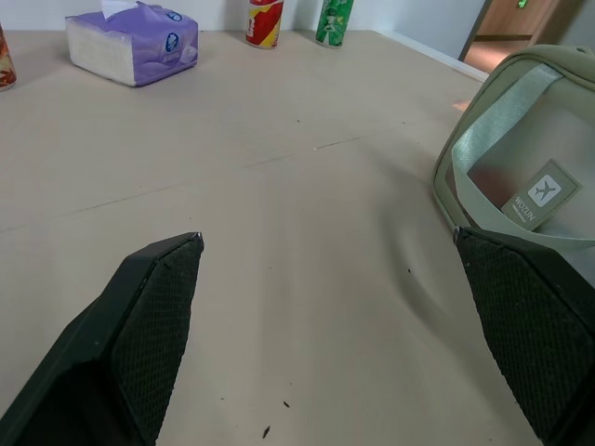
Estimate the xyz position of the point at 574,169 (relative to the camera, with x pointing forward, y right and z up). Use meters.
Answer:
(0.245, 0.182, 0.035)

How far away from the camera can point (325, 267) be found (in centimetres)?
26.6

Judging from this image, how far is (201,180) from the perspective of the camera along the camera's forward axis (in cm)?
31.0

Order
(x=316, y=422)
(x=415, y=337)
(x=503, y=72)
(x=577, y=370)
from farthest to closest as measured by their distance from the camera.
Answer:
(x=503, y=72), (x=415, y=337), (x=316, y=422), (x=577, y=370)

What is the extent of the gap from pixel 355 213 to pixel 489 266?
23.8 centimetres

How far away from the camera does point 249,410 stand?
0.177 metres

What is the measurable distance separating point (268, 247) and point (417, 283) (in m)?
0.114

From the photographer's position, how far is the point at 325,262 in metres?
0.269

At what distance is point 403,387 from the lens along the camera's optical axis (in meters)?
0.202

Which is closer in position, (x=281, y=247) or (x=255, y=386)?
(x=255, y=386)

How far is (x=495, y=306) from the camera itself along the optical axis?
0.273ft

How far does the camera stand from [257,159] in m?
0.356

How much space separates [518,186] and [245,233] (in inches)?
8.22

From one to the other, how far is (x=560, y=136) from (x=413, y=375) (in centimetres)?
19.5

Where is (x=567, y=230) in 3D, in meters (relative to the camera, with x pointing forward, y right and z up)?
(0.244, 0.177, -0.006)

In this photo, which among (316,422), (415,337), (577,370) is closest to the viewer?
(577,370)

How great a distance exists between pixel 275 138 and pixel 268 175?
2.84 inches

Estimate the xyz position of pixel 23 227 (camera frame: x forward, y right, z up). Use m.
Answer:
(0.231, -0.179, -0.003)

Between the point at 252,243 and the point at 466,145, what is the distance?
0.637ft

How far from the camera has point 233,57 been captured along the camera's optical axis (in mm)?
562

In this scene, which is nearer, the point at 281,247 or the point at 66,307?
the point at 66,307

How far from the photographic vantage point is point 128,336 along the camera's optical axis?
0.061 m

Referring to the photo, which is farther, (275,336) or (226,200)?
(226,200)
